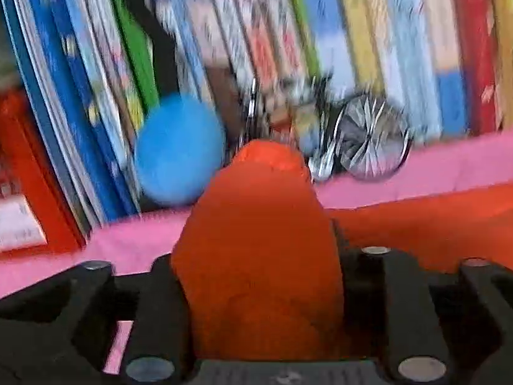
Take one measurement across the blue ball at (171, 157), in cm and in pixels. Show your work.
Physical size: about 7.4 cm
Opposite edges: (146, 193), (208, 107)
Size in pixels = sqrt((208 - 146)^2 + (193 - 107)^2) = 106 px
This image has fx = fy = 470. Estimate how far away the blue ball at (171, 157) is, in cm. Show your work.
Distance = focal length * physical size / size in pixels = 470 * 7.4 / 106 = 32.8 cm
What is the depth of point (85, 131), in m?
0.329
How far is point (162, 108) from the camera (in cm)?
31.6
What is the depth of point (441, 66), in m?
0.360
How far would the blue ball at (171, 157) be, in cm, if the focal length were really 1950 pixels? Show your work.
Distance = focal length * physical size / size in pixels = 1950 * 7.4 / 106 = 136.1 cm
